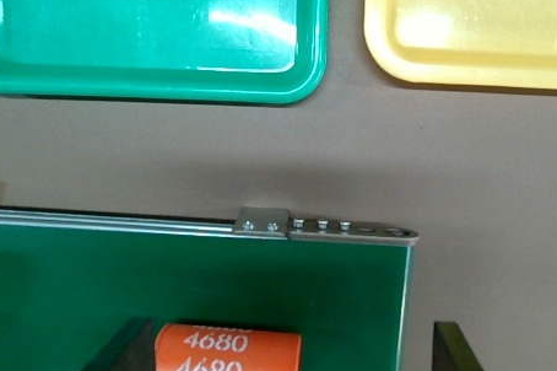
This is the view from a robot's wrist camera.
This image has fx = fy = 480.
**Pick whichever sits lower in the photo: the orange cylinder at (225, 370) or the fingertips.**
the orange cylinder at (225, 370)

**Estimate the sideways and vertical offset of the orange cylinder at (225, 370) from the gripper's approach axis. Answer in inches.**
left: 2 in, then down: 3 in

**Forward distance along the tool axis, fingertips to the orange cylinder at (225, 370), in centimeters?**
about 9 cm

